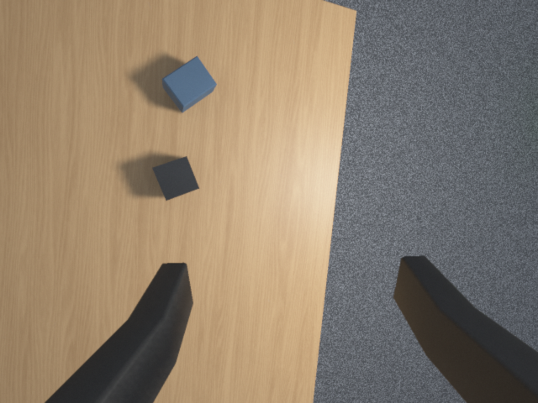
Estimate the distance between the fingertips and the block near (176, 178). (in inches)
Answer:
The fingertips are 11 inches from the block near (176, 178).
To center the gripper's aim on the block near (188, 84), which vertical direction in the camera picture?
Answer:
Move up in the image.
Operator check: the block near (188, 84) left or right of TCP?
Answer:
Left, as far as I can tell.
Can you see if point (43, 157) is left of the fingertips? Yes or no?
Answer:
Yes
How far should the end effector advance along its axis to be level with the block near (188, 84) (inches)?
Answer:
Roughly 12 inches.
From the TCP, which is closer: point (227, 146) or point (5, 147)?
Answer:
I'd say point (227, 146).
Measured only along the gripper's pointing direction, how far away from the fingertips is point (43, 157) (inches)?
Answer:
10 inches ahead.
